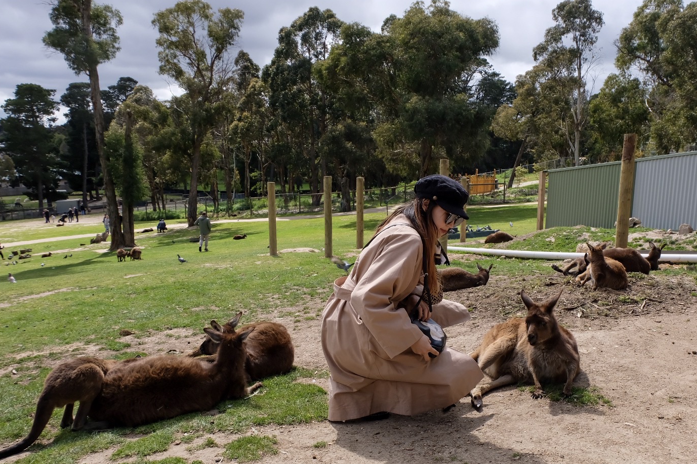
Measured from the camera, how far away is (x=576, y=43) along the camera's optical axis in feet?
141

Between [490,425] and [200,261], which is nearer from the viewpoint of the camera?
[490,425]

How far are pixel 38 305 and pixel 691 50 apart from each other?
38629 mm

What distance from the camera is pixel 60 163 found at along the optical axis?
69.6 meters

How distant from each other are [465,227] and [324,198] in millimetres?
7197

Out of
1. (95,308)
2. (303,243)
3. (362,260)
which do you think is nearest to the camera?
(362,260)

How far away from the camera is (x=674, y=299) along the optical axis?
721 centimetres

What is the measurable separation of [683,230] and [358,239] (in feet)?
32.7

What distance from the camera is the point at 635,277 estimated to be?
824cm

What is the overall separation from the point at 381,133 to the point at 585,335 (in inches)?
1284

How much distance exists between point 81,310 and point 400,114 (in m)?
28.2

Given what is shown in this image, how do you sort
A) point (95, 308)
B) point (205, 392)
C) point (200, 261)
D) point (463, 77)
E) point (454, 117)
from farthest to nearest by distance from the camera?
point (463, 77)
point (454, 117)
point (200, 261)
point (95, 308)
point (205, 392)

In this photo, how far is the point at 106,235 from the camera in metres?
33.1

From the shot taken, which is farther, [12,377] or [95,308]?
[95,308]

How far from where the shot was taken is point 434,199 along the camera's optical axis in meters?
3.79

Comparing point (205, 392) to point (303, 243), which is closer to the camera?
point (205, 392)

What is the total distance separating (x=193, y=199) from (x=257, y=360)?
131 ft

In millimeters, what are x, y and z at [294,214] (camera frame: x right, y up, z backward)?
(-4886, 1627, -44384)

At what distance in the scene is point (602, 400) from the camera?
440cm

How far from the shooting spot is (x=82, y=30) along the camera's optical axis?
27.7 m

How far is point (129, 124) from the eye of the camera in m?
29.6

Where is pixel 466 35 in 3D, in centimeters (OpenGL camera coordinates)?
(868, 1437, -3522)

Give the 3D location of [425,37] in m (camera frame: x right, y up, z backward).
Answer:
(5.46, 13.80, -34.10)
